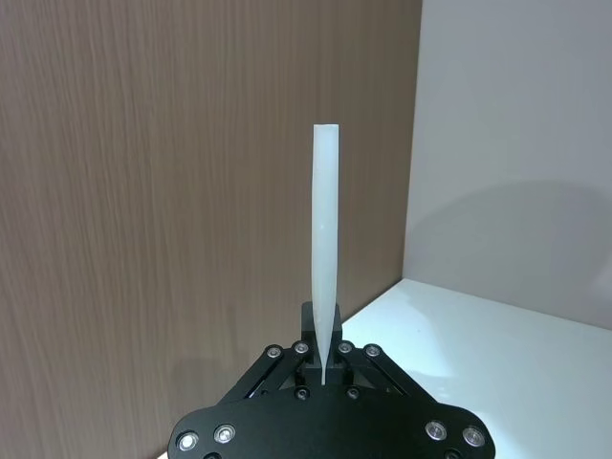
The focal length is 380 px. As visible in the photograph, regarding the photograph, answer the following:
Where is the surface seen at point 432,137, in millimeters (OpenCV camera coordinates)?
(244, -180, 717)

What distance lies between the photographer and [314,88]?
473mm

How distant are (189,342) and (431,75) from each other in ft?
2.020

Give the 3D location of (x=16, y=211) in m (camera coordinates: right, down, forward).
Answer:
(-0.191, -0.013, 0.247)

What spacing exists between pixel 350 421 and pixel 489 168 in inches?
25.70

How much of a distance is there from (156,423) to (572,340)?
610mm

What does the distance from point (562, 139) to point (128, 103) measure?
0.631 m

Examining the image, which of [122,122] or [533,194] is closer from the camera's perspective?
[122,122]

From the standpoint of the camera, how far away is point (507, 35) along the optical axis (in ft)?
1.988

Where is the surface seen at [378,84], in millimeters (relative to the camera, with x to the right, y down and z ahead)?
(117, -234, 597)

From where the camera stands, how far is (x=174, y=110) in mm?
325

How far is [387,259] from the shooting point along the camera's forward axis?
74.9cm

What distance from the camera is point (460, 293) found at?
75.4 centimetres

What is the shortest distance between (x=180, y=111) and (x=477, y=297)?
2.133 feet

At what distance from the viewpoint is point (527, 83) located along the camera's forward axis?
0.606 metres

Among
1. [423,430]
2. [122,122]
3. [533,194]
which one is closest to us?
[423,430]

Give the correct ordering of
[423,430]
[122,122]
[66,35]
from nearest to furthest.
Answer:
[423,430]
[66,35]
[122,122]

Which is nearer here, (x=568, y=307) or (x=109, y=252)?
(x=109, y=252)

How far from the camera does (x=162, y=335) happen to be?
1.174ft

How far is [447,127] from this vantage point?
69.7 cm

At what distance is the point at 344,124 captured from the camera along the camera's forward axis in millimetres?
542

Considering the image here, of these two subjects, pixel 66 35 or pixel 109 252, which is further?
pixel 109 252

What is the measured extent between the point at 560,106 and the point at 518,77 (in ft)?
0.262
